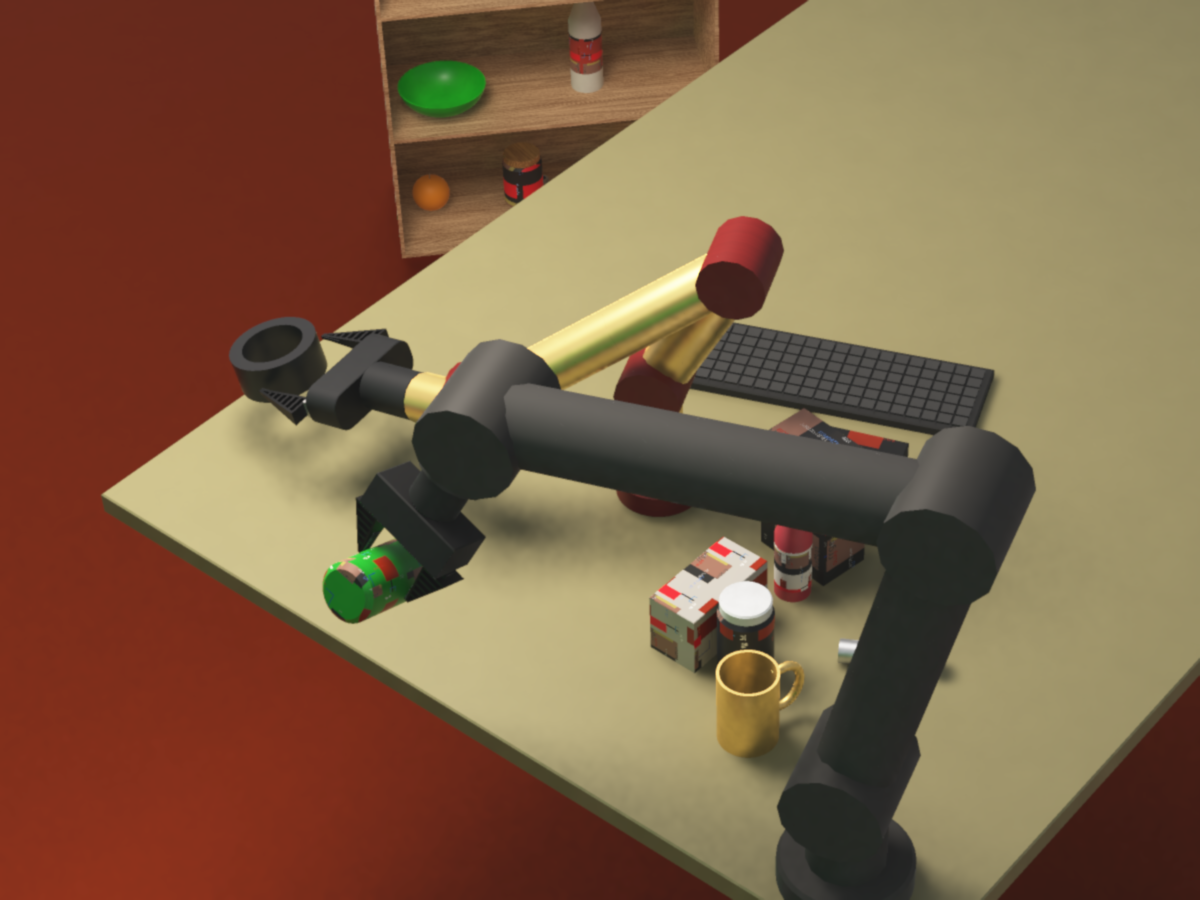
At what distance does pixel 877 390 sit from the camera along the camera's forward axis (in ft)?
10.208

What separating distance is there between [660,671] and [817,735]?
1.160 ft

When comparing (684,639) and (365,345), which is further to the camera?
(365,345)

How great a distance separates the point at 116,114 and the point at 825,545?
2.775m

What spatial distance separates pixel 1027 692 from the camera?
2.741 metres

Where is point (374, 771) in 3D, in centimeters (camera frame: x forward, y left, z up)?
(380.9, 33.7, -48.0)

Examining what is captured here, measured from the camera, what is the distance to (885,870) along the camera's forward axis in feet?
8.261

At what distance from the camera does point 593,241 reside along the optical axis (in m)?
3.389

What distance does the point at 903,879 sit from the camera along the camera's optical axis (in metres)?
2.509

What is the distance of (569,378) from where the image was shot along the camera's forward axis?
9.251ft

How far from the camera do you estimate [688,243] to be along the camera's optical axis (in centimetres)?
337.9

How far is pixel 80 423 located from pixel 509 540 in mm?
1705

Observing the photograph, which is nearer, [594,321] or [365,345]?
[594,321]

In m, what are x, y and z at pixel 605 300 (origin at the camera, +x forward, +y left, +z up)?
(3.291, -0.007, 0.193)

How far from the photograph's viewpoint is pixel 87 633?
13.298 ft

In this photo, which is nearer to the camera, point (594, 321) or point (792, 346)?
point (594, 321)

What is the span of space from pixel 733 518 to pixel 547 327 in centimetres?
43.2
